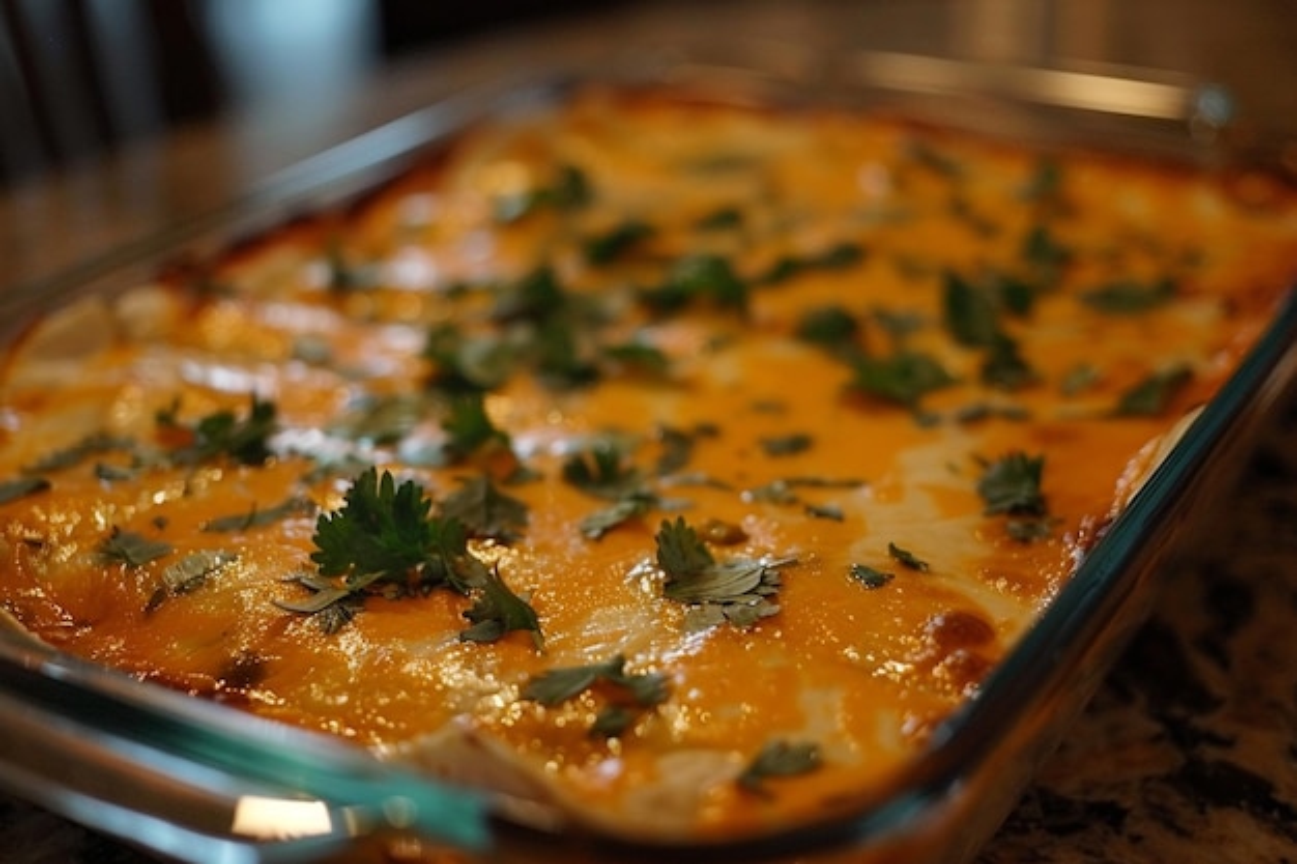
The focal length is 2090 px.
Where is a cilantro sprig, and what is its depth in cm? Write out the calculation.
Location: (402, 560)
Endpoints: (315, 531), (537, 618)
Span in the image = √((537 − 315)² + (618 − 531)²) = 238 px
Real span ≈ 4.2 cm
Distance = focal length × real span / span in the image = 2090 × 4.2 / 238 = 36.9 cm
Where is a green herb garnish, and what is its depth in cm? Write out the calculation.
Location: (612, 684)
Endpoints: (525, 686), (668, 697)
Span in the image = √((668 − 525)² + (697 − 686)²) = 143 px
Real span ≈ 2.3 cm
Distance = focal length × real span / span in the image = 2090 × 2.3 / 143 = 33.6 cm
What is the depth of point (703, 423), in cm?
43.6
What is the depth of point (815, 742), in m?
0.322
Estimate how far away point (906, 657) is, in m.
0.340
